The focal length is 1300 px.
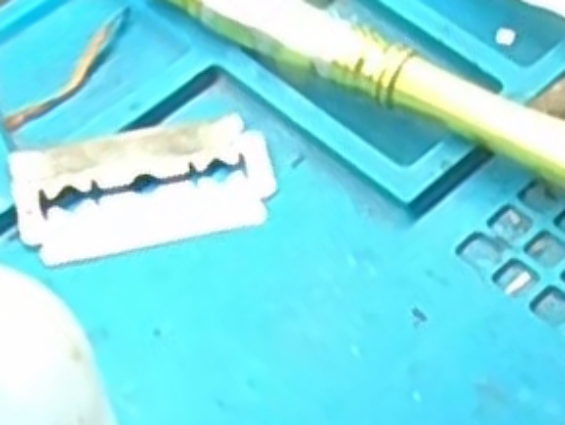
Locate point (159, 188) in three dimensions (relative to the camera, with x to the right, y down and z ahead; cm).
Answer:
(-2.1, -0.4, 22.6)

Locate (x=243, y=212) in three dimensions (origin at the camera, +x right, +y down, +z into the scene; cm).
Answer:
(-0.7, 0.0, 22.4)

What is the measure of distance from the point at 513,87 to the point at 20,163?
0.087 meters

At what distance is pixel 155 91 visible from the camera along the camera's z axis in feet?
0.776

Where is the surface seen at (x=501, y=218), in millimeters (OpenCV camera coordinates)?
(37, 1, 220)

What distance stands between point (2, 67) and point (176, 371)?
7.2cm

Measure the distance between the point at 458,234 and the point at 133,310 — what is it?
55 millimetres

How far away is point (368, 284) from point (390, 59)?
0.133ft

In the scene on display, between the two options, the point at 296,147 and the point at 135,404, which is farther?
the point at 296,147

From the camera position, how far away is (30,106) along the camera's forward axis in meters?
0.237

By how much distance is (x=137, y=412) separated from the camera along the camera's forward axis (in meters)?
0.202

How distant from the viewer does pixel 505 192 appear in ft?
0.733

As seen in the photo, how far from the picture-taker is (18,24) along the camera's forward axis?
251mm

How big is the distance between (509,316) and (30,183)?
0.083 meters

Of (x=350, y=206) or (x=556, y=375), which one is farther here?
(x=350, y=206)

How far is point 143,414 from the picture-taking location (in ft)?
0.662

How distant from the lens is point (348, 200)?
0.224m

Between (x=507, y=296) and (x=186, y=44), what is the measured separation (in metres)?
0.078

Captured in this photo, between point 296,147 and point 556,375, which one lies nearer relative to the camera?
point 556,375

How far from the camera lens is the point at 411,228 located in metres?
0.220

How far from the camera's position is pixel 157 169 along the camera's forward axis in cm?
22.7
